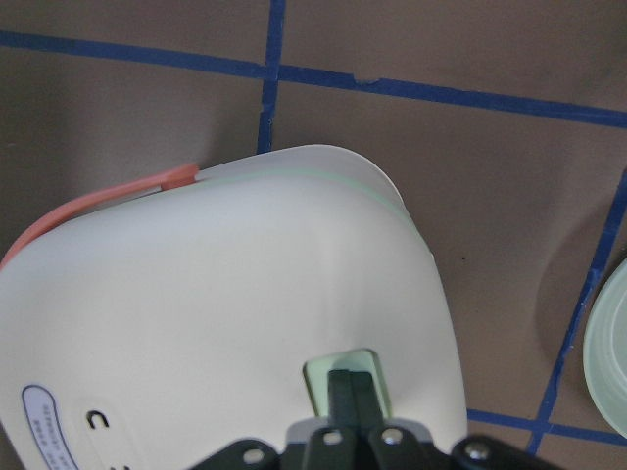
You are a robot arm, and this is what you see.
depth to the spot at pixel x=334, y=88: 11.8 inches.
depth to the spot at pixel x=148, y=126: 12.6 inches.
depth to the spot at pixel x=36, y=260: 6.5 inches.
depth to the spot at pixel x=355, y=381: 5.9 inches.
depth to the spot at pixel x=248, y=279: 6.1 inches.
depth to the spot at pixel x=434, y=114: 11.7 inches.
